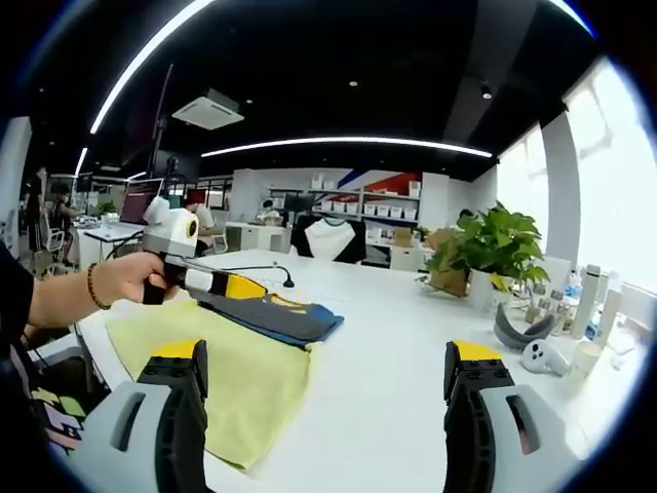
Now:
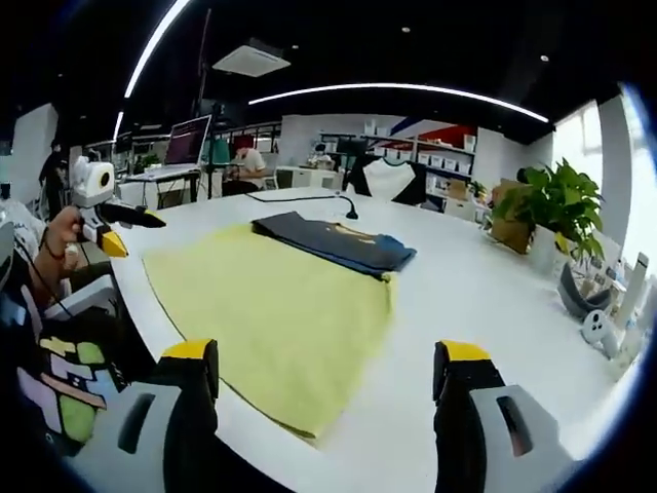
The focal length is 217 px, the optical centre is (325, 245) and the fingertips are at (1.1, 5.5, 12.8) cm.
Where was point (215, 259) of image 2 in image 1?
[166, 332]
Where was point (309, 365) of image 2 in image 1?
[240, 419]
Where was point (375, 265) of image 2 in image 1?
[301, 336]
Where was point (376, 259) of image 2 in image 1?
[303, 330]
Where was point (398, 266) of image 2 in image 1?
[323, 335]
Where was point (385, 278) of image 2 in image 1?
[308, 349]
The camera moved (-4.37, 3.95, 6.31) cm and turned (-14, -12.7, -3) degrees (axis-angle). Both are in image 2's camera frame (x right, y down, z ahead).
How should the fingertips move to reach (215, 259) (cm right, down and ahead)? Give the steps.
In image 1: (166, 332)
Lens distortion: too large to triangulate
Depth by eye ≈ 31.4 cm
Right of the camera ≈ -17.6 cm
Down from the camera ≈ 2.1 cm
From the fingertips = (right, down, depth) - fingertips = (-17.6, 2.1, 31.4) - (1.1, 5.5, 12.8) = (-18.7, -3.4, 18.6) cm
Is that point where the fingertips would close? no
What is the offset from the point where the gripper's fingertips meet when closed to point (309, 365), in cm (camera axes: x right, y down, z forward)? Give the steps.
In image 1: (240, 419)
Lens distortion: too large to triangulate
Depth by eye ≈ 16.1 cm
Right of the camera ≈ -1.3 cm
Down from the camera ≈ 9.9 cm
From the fingertips = (right, down, depth) - fingertips = (-1.3, 9.9, 16.1) - (1.1, 5.5, 12.8) = (-2.4, 4.4, 3.3) cm
Is that point where the fingertips would close? no
